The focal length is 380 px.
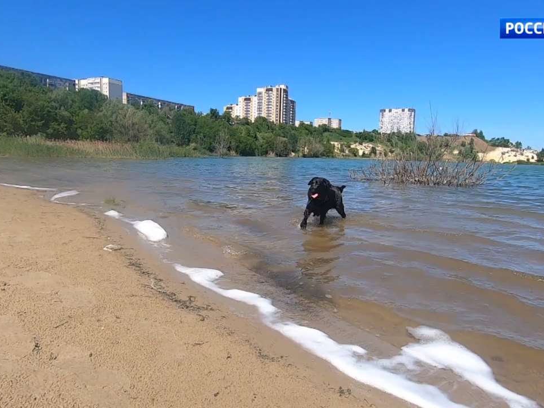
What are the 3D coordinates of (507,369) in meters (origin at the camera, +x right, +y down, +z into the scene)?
(1.69, 1.19, 2.69)

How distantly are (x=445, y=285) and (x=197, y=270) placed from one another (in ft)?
9.79

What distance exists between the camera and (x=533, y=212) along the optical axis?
10.7 meters

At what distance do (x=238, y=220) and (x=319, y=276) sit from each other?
164 inches

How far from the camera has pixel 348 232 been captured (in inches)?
298

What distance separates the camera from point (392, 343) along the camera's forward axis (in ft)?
9.85

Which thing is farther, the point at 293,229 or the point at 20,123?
the point at 20,123

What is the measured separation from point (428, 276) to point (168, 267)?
327cm

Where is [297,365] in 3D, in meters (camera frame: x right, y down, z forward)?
(0.17, 1.09, 2.55)

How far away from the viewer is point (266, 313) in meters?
3.46

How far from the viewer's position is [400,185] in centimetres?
2089

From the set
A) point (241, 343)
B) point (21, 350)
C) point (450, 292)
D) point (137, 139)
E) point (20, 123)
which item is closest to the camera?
point (21, 350)

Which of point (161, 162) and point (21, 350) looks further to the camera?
point (161, 162)

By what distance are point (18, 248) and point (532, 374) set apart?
531 cm

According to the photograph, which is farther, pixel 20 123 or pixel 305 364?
pixel 20 123

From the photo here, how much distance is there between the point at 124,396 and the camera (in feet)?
6.59

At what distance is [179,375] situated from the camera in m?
2.25

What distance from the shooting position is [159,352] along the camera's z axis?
8.18 ft

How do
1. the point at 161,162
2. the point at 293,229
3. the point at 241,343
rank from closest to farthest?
the point at 241,343 < the point at 293,229 < the point at 161,162

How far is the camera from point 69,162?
104 ft

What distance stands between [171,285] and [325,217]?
564cm

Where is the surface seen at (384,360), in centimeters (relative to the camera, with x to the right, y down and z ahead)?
(81, 112, 270)

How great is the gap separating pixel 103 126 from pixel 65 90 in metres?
26.1
